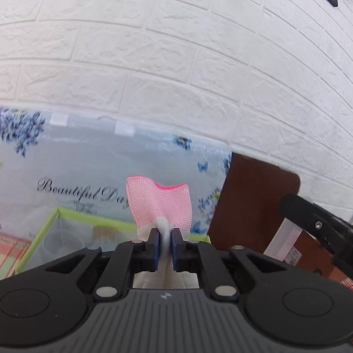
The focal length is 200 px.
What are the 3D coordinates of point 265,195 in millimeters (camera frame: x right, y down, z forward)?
(188, 39, 395)

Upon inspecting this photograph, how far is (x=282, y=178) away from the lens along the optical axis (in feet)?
1.29

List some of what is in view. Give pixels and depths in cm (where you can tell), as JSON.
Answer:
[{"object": "frosted translucent strip", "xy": [281, 240]}, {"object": "open green box", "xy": [39, 240], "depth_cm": 23.0}, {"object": "floral sheet", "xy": [81, 174], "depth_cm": 30.0}, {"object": "white glove", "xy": [165, 236], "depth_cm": 13.5}]

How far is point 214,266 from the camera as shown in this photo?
0.07 metres

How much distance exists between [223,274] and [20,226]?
41.1 cm

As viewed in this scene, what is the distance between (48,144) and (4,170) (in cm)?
10.9

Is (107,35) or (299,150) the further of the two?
(299,150)

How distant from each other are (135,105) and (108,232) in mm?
212

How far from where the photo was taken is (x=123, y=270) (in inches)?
2.84

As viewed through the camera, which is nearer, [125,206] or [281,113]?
[125,206]

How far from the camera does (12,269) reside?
0.23m

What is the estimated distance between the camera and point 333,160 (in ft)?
1.47

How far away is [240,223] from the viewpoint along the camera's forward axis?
405 millimetres

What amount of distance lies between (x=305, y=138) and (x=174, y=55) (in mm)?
340

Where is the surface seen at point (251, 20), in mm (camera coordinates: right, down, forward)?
(148, -299, 281)

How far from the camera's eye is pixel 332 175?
0.47 m

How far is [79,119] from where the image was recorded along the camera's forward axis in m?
0.28

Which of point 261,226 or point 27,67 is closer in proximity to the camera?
point 27,67
